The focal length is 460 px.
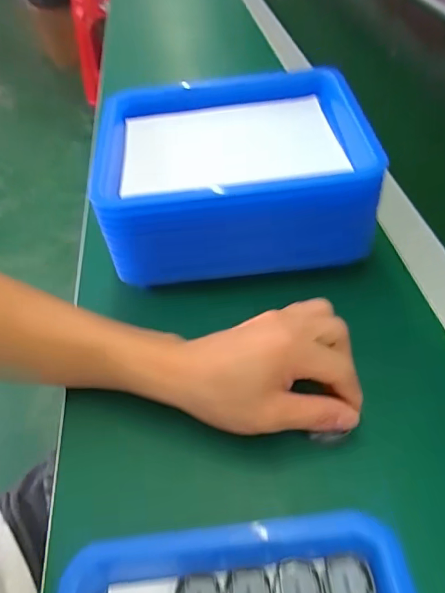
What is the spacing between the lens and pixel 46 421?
1.054 meters

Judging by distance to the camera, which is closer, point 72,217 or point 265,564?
point 265,564

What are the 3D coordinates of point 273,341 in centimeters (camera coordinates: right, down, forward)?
(3.0, 2.7, 26.9)

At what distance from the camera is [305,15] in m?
1.214

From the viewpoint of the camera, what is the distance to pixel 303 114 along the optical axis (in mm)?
448

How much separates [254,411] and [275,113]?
30.5cm

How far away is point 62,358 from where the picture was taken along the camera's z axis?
0.309 m

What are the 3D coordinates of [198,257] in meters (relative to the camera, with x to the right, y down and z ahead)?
(-0.019, -0.031, 0.366)

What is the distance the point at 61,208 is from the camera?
1872mm

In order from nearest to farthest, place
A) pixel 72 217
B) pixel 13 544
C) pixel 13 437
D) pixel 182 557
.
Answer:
pixel 182 557, pixel 13 544, pixel 13 437, pixel 72 217

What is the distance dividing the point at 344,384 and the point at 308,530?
86mm

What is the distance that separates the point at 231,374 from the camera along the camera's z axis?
0.885 feet

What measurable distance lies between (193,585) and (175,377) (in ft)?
0.364

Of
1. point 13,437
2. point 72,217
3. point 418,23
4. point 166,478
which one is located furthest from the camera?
point 72,217

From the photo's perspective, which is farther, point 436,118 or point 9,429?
point 436,118

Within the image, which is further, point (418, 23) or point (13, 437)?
point (418, 23)

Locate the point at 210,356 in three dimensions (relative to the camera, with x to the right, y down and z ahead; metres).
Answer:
(-0.007, 0.037, 0.278)

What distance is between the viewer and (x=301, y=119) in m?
0.455

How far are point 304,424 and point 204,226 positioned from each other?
0.529 feet

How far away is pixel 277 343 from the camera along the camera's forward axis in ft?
0.877

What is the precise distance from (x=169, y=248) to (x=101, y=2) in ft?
7.296

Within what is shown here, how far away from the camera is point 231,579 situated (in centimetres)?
24.1

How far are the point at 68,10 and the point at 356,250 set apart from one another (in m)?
2.690
